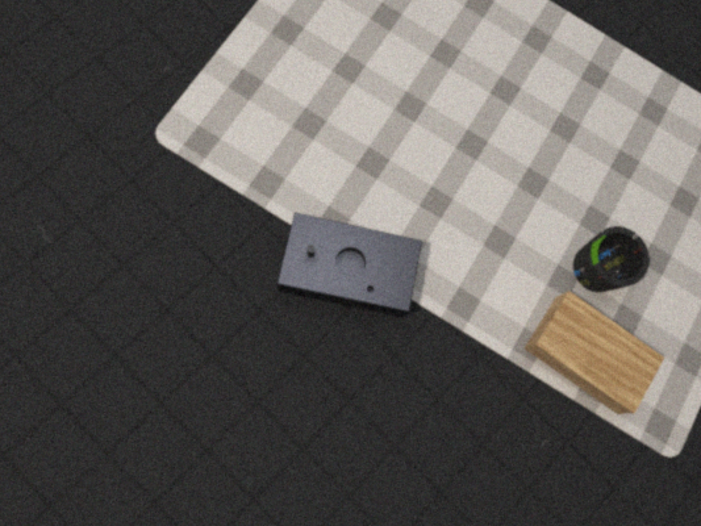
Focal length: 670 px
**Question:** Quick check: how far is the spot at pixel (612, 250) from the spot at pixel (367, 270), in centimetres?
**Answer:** 16.0

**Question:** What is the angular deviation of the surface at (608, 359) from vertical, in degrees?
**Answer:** 90

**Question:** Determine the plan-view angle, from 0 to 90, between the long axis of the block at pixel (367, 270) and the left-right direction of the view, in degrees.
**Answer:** 12

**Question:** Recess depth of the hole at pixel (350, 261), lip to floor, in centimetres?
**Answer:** 0.9

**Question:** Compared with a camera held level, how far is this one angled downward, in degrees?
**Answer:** 77

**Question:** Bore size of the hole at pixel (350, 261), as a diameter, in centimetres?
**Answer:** 1.8

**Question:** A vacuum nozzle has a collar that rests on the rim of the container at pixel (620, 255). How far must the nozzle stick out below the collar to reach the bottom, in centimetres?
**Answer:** 2.6

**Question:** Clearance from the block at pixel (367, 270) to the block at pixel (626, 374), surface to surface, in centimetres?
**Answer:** 7.7

